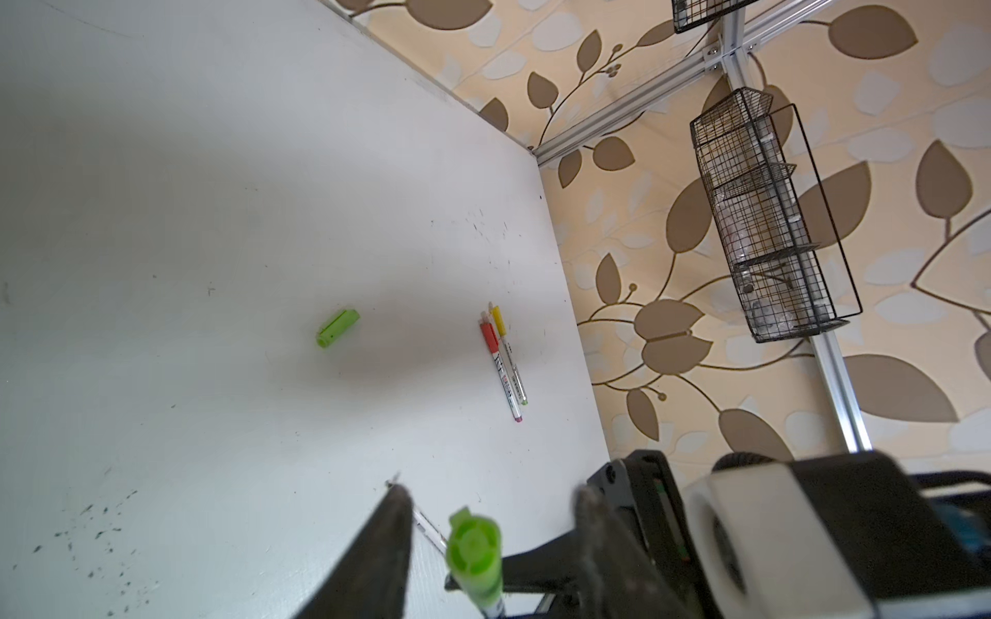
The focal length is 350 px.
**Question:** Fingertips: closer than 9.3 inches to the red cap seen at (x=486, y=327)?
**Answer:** no

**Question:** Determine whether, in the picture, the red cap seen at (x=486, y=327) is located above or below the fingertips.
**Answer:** above

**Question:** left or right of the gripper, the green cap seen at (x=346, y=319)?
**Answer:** left

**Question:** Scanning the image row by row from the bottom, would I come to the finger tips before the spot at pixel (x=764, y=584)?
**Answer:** no

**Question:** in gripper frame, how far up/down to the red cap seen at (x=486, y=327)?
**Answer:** 5.7 inches down

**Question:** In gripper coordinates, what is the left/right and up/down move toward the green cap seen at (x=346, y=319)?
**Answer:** 5.0 inches to the left, then 2.1 inches down

